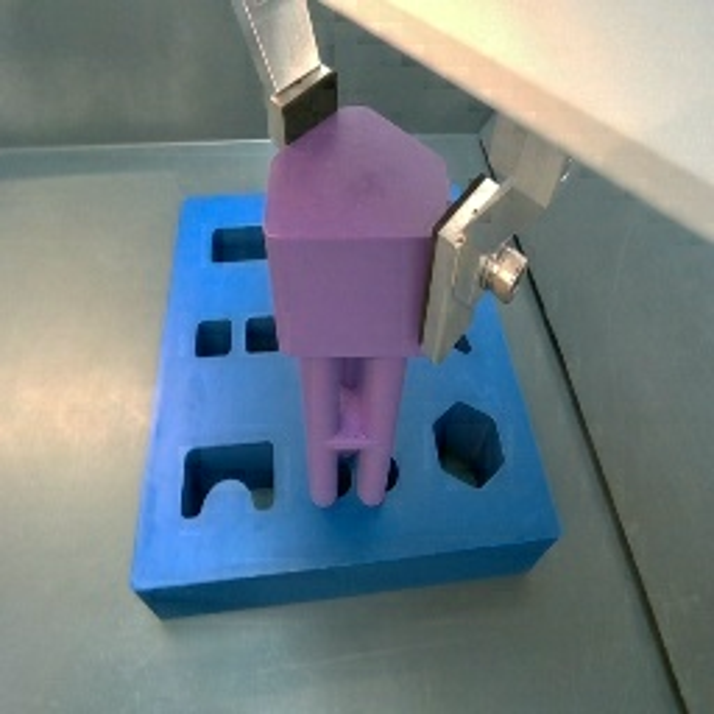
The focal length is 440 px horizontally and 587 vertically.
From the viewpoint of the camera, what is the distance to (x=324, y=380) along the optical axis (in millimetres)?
157

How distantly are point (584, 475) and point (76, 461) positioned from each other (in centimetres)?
34.9

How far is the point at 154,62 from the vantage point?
41.3 centimetres

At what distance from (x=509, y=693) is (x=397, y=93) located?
1.343ft

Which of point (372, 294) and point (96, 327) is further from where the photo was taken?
point (96, 327)

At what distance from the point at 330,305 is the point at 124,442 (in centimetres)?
23.5

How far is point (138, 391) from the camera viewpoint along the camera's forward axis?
0.317 m

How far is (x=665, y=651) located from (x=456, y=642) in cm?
12.4

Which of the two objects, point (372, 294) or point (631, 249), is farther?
point (631, 249)

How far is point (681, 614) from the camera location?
9.75 inches

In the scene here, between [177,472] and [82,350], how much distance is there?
153mm

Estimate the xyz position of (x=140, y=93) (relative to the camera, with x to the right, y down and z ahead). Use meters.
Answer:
(-0.206, -0.195, 0.426)

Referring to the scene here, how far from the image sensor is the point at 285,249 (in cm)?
11.4

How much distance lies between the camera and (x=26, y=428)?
30.0 centimetres

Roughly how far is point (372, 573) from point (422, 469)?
1.99 inches

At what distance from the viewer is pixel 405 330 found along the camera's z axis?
5.13 inches

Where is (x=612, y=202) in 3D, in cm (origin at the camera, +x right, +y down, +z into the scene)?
(20.3, -9.0, 33.3)

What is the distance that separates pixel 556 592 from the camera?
10.49 inches

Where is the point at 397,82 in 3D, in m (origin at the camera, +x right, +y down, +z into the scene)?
(0.050, -0.213, 0.447)

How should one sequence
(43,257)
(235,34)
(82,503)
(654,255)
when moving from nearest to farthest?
(82,503) → (654,255) → (43,257) → (235,34)

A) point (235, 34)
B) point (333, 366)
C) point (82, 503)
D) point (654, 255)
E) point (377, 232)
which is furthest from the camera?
point (235, 34)

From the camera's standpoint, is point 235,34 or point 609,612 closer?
point 609,612

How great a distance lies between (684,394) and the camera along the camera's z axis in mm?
267
